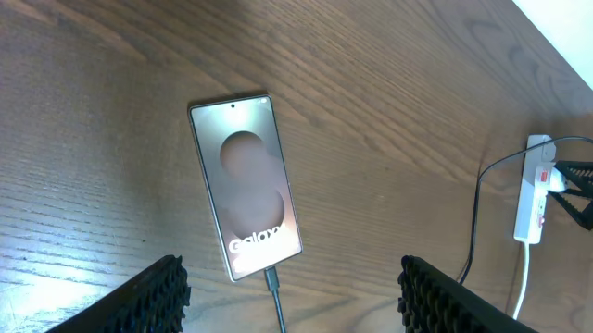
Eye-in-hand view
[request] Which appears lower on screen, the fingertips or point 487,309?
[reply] In the image, point 487,309 appears lower than the fingertips.
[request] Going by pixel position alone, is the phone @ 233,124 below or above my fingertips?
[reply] The phone @ 233,124 appears above the fingertips in the image.
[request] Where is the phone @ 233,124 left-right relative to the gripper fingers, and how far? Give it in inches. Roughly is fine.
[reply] Estimate: 2 inches to the left.
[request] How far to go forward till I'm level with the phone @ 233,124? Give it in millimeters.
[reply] Approximately 187 millimeters.
